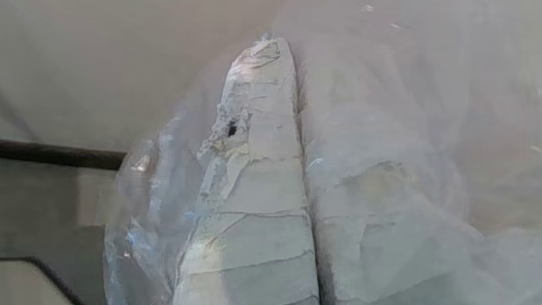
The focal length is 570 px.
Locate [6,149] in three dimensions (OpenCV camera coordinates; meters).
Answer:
(-0.402, -0.005, 0.839)

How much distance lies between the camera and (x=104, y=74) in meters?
0.621

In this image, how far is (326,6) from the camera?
0.478 meters

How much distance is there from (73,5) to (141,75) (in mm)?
122

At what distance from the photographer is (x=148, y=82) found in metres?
0.627

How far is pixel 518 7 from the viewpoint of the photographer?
0.458 meters

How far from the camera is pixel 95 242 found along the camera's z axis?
0.806 meters

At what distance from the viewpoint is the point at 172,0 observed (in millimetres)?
490

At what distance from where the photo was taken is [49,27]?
545 millimetres

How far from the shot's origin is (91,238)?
808mm

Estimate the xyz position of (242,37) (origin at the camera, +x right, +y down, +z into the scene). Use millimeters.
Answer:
(-29, -111, 532)

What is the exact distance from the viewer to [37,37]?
22.18 inches

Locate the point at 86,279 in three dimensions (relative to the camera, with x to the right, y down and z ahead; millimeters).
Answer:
(-255, 172, 782)
